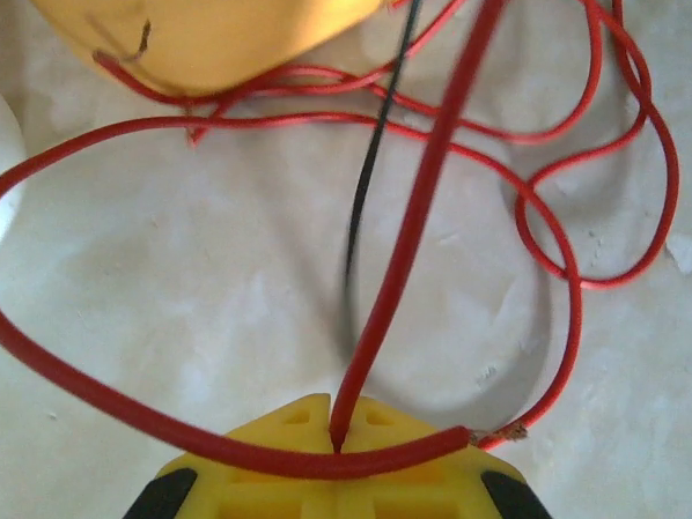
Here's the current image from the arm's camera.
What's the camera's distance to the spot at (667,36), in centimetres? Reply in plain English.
In this image, the depth of the spot at (667,36) is roughly 17.5 centimetres.

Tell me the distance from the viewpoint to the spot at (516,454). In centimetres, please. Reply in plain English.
Measured from the camera, the spot at (516,454) is 12.3 centimetres away.

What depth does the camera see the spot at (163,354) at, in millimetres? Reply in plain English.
From the lens, the spot at (163,354) is about 122 millimetres away.

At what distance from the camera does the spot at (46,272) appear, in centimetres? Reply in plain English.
Looking through the camera, the spot at (46,272) is about 12.5 centimetres away.

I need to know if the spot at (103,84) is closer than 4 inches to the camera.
No.

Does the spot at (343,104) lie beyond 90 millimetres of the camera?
Yes.

